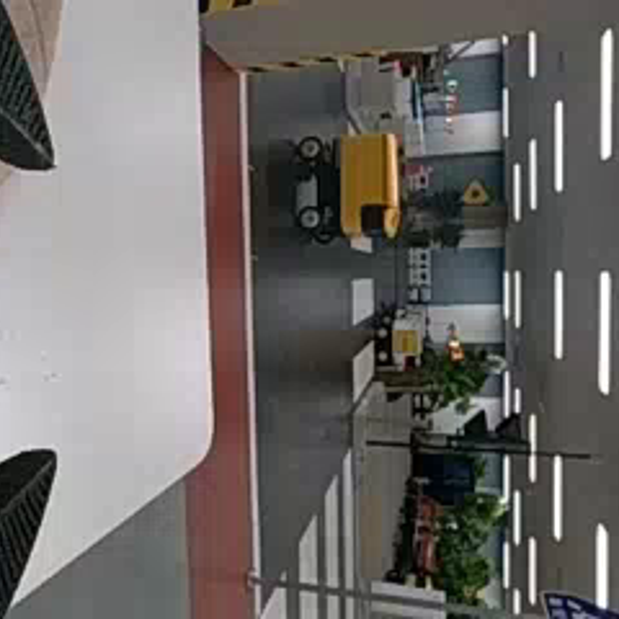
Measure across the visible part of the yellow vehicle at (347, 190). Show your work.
True span ≈ 72.6 cm
Endpoints: (345, 138), (350, 236)
Apparent span = √((350 − 345)² + (236 − 138)²) = 98 px
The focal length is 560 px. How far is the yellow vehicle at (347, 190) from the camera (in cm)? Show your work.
Depth = focal length × true span / apparent span = 560 × 72.6 / 98 = 414.9 cm
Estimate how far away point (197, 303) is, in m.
0.607
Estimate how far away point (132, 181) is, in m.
0.487
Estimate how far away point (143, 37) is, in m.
0.507
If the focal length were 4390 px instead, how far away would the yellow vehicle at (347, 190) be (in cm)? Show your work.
Depth = focal length × true span / apparent span = 4390 × 72.6 / 98 = 3252.2 cm
